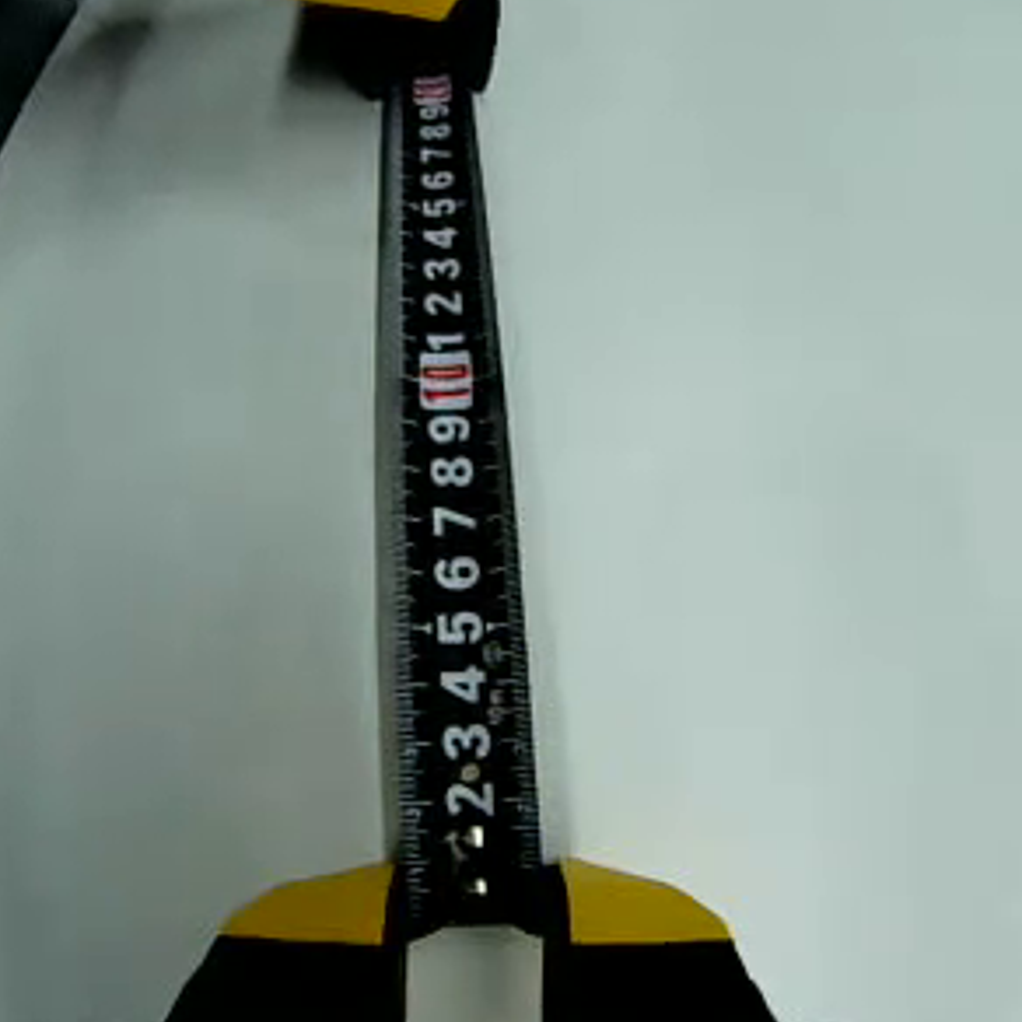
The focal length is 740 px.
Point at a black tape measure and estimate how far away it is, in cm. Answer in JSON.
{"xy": [463, 764], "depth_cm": 11.2}
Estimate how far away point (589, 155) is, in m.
0.18
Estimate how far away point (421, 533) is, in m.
0.12
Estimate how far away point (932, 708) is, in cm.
13.1
